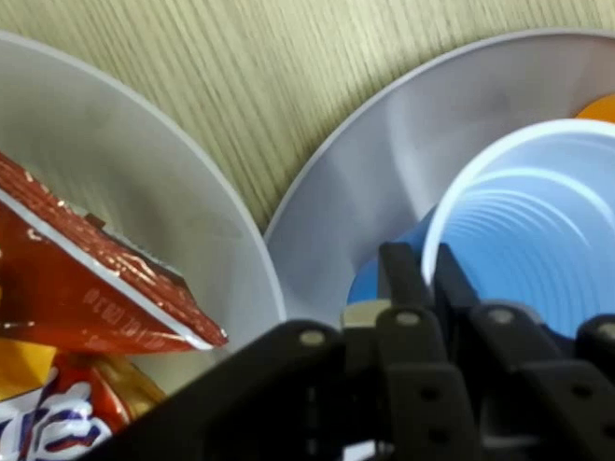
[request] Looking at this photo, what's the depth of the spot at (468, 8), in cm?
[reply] Maybe 27.7 centimeters.
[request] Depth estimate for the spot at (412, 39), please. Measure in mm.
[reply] I'd estimate 275 millimeters.
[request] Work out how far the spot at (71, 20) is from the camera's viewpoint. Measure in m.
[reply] I'd estimate 0.250 meters.
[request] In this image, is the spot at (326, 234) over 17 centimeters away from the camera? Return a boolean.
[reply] true
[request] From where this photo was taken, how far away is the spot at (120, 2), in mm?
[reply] Approximately 252 millimeters.
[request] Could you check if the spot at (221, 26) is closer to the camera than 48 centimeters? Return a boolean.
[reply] true
